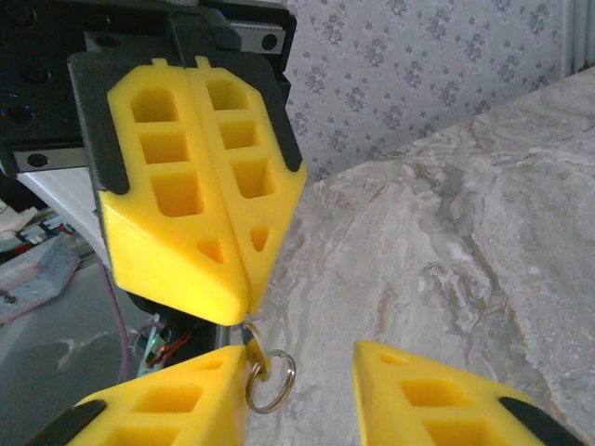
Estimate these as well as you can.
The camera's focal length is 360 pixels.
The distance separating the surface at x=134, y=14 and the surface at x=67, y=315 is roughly 75.2cm.
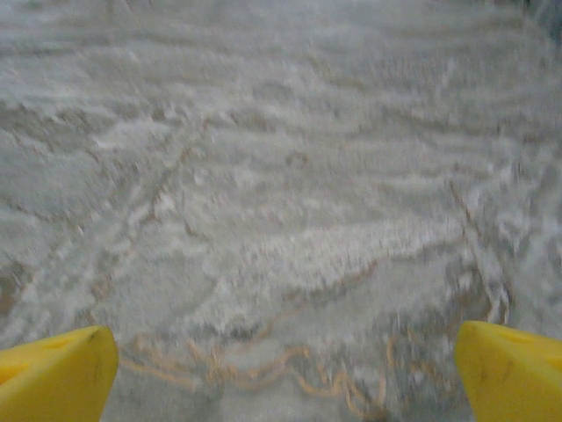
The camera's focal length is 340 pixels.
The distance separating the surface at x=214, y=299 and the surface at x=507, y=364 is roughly 13.1cm.
